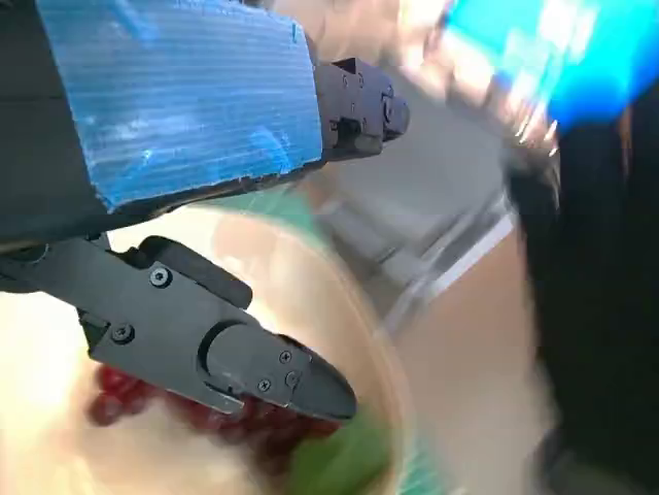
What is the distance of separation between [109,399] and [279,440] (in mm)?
101

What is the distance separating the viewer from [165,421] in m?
0.24

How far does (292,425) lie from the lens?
24.6 centimetres

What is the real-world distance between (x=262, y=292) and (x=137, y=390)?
132 mm

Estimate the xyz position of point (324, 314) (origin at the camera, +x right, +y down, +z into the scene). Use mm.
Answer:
(-3, 52, 332)

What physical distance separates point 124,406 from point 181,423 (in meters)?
0.04

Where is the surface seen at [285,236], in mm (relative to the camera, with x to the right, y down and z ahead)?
(-37, -12, 355)

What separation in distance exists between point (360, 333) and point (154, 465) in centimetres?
16.3

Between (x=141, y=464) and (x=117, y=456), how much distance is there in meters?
0.01

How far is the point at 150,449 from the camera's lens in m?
0.22

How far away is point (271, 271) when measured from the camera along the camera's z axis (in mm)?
352

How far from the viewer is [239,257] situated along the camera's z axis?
0.35 meters

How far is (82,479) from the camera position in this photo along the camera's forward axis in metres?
0.20

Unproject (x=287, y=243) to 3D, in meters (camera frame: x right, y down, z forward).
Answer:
(-0.035, -0.005, 0.354)

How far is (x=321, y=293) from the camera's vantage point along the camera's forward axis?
0.34m

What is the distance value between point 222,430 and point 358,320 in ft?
0.42

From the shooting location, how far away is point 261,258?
0.35 meters

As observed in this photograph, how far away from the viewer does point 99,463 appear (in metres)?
0.21
